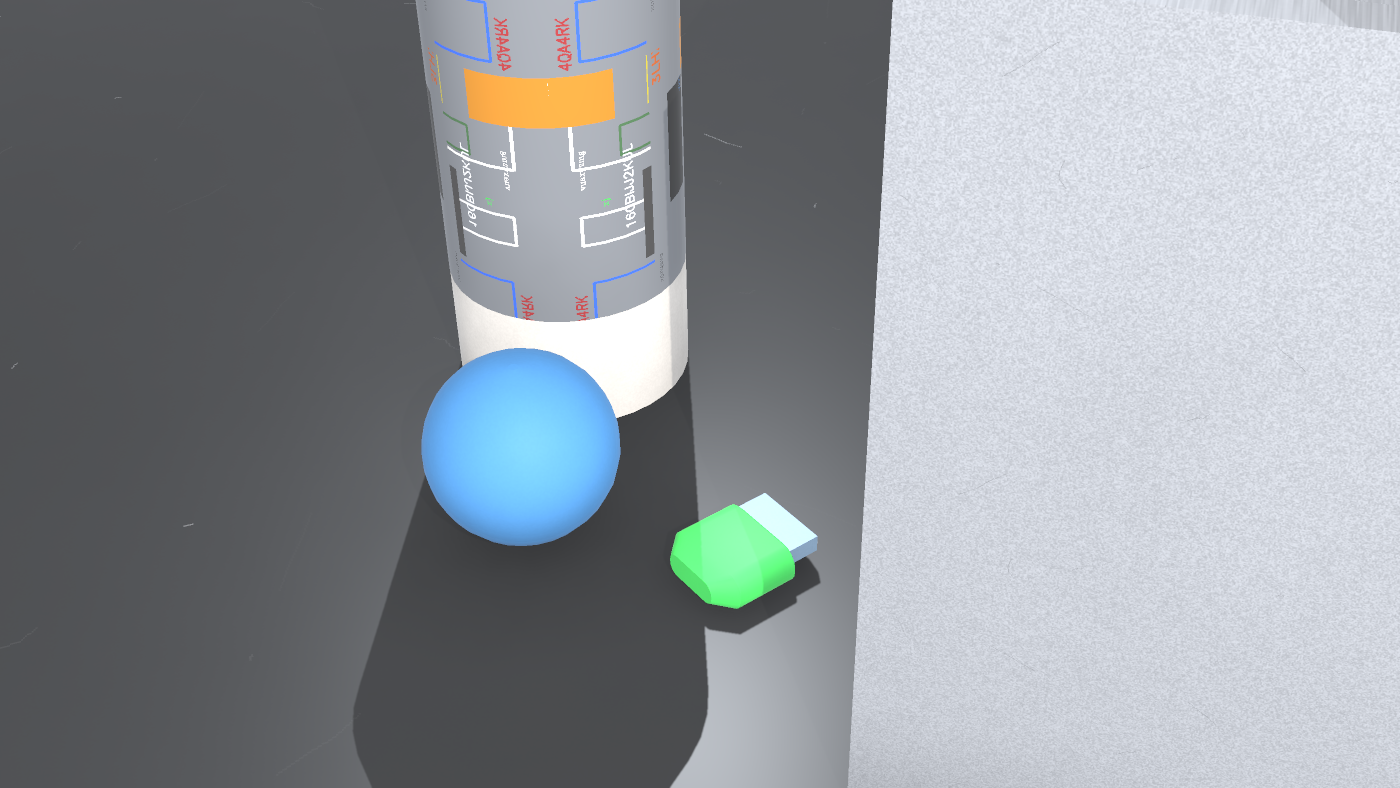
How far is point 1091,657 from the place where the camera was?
360mm

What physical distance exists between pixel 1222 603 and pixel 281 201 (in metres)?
0.425

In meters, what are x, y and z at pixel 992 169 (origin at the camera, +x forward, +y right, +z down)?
(0.299, 0.052, -0.040)

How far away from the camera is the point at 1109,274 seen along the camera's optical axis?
30.4 centimetres

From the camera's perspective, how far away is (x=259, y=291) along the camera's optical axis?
1.969 ft

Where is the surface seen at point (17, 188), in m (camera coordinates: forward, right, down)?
(0.661, -0.268, -0.081)

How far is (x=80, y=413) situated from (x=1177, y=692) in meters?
0.360

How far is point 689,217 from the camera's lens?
0.635m

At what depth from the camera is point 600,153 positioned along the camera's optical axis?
48.0 centimetres

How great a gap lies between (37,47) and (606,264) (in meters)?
0.392

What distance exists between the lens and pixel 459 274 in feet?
1.714

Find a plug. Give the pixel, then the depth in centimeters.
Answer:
(741, 552), 47.0 centimeters

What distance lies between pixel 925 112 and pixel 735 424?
247 millimetres

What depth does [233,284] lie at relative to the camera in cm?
60.4

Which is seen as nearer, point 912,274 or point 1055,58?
point 1055,58

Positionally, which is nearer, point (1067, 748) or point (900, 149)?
point (900, 149)

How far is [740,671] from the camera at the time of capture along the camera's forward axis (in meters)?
0.451
